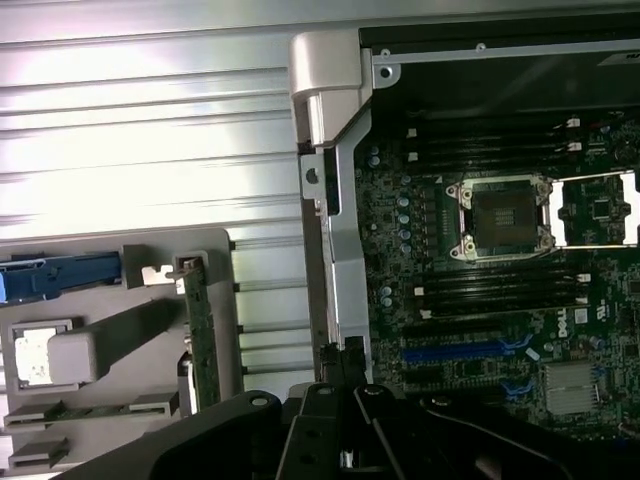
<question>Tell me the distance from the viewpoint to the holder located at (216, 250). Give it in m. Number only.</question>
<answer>0.36</answer>
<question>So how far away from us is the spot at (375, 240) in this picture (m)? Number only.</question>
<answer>0.35</answer>
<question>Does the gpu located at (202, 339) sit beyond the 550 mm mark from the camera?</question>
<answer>no</answer>
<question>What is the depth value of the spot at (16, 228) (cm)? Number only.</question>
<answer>37</answer>
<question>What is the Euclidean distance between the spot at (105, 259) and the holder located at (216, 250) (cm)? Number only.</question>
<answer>9</answer>
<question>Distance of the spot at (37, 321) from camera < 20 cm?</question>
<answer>no</answer>
